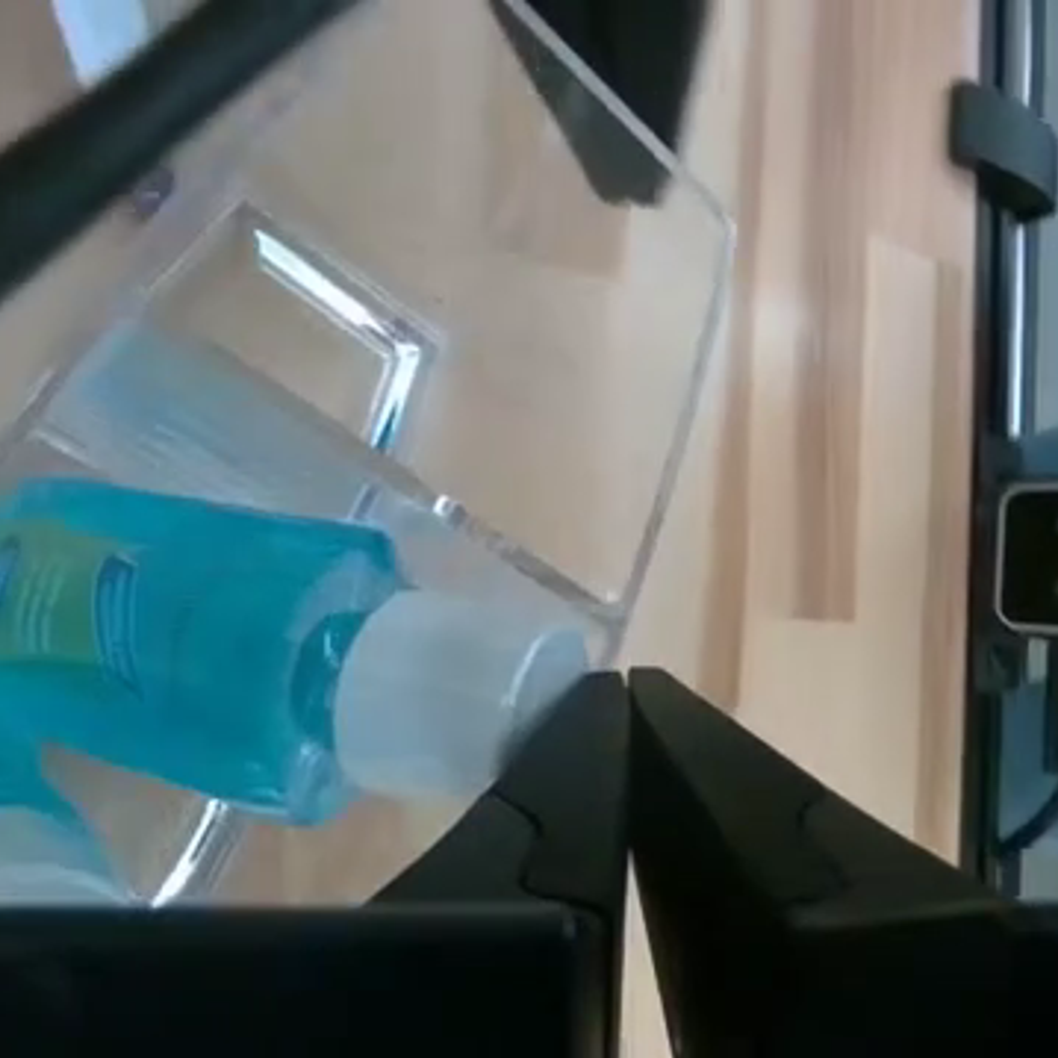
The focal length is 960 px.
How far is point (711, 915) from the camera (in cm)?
7.0
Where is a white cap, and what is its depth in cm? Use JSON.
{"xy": [461, 667], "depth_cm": 9.7}
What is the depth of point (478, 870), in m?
0.061
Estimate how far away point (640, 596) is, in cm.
22.2
